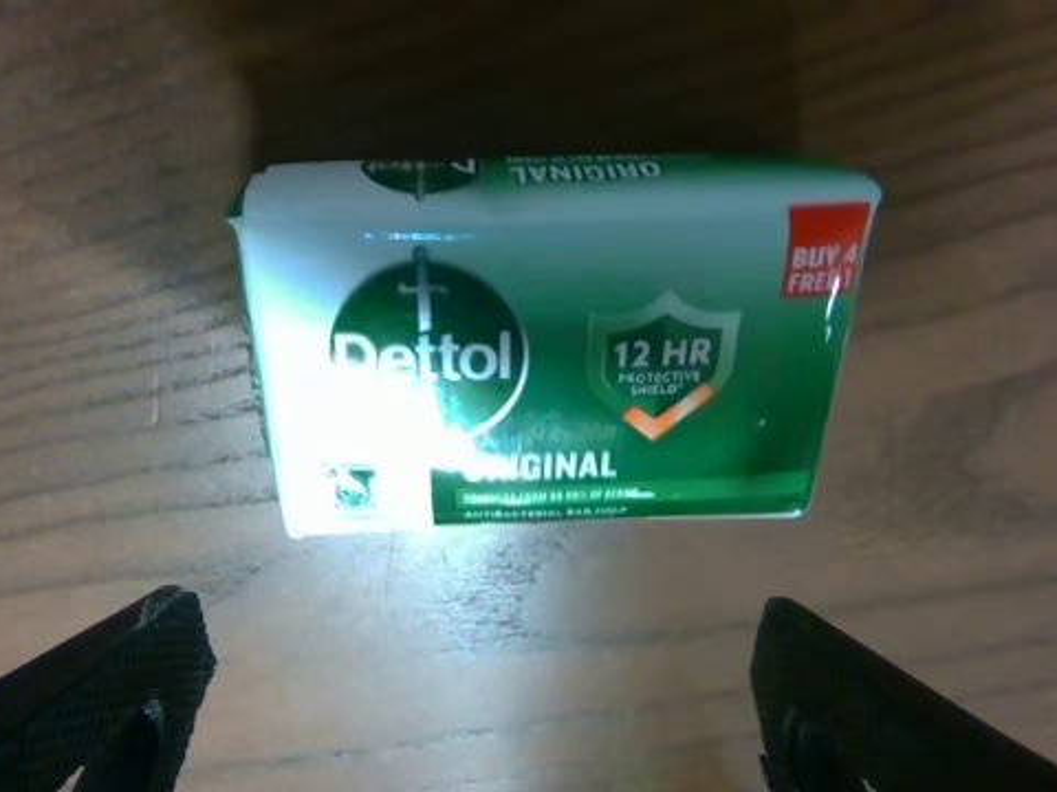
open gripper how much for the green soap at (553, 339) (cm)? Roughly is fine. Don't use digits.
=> six centimetres
